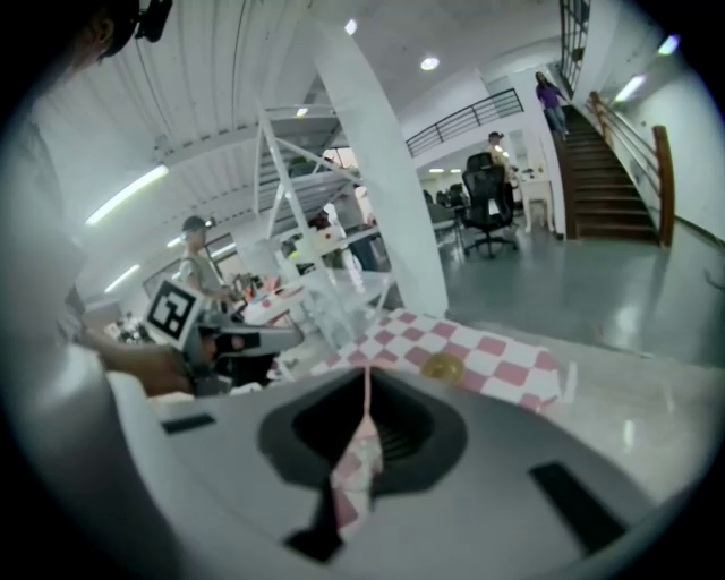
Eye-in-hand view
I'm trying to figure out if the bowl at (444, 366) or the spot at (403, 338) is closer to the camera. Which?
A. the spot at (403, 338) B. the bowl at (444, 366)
B
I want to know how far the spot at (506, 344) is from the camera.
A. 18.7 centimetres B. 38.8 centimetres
B
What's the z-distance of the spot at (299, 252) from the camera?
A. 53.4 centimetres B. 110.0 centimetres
B
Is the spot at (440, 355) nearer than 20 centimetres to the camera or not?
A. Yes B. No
B
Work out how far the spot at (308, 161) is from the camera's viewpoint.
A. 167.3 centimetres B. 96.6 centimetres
B
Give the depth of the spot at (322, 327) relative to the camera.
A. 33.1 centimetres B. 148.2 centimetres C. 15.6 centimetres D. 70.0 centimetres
B
